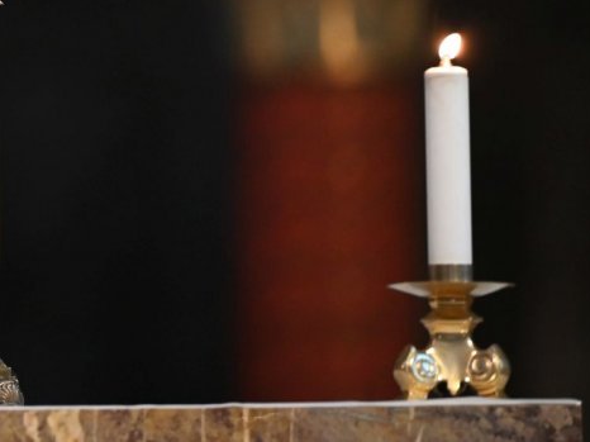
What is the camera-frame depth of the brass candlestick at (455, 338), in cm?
625.4
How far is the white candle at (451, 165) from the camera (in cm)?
636.3
